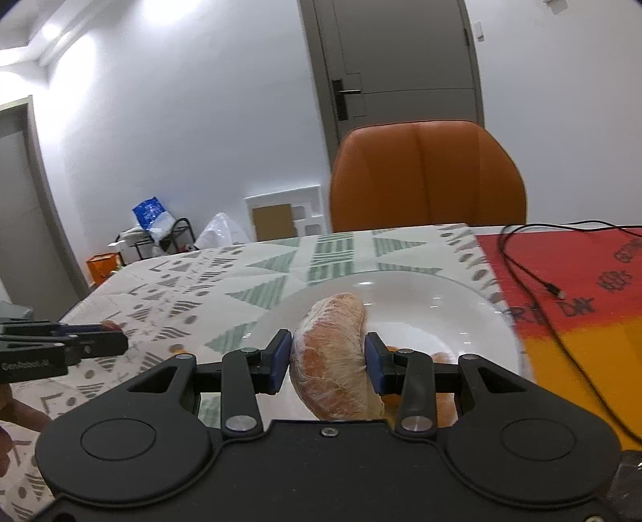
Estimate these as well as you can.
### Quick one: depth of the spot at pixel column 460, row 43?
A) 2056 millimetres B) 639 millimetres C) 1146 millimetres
C) 1146 millimetres

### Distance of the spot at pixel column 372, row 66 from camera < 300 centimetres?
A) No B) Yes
B) Yes

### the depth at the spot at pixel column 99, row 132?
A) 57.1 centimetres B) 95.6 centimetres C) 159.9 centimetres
C) 159.9 centimetres

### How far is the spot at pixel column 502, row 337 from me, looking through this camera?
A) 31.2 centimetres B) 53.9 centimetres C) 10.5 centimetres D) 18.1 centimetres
D) 18.1 centimetres

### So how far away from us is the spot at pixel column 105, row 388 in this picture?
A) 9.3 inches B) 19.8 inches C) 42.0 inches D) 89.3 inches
A) 9.3 inches

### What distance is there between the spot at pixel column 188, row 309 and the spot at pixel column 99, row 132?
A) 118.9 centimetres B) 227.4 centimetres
B) 227.4 centimetres

